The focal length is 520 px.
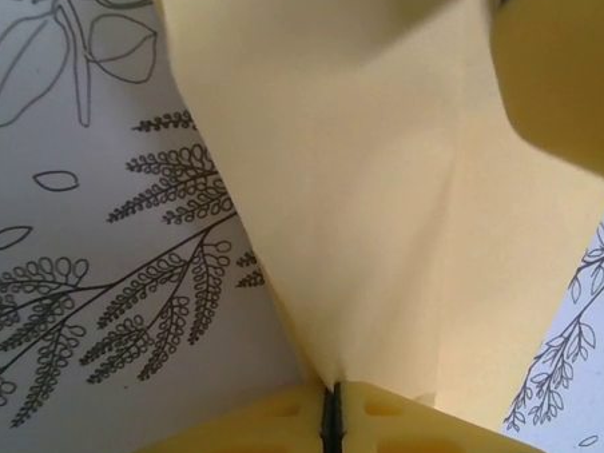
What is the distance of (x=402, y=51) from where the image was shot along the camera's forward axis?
0.265 ft

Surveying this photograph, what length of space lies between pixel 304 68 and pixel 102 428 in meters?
0.064

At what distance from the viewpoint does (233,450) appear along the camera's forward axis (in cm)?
7.2

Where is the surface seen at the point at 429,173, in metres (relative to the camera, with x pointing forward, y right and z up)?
(0.087, 0.022, 0.009)

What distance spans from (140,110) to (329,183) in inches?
1.19

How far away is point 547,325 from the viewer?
0.105 meters

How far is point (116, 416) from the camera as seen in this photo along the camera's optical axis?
0.084 metres

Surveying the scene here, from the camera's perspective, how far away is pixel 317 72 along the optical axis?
78 mm

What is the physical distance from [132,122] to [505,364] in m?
0.083

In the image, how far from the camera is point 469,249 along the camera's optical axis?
9.3cm

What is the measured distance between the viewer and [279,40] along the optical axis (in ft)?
0.249

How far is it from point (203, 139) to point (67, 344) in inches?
1.45

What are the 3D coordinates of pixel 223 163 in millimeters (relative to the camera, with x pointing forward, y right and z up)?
(79, -12, 10)

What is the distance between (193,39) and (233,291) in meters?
0.039

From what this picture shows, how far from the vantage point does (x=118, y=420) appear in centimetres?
8.4

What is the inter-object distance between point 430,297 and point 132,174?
0.179 feet

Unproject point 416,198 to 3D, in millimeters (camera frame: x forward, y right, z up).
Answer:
(87, 19, 5)

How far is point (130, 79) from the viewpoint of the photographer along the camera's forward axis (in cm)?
7.3
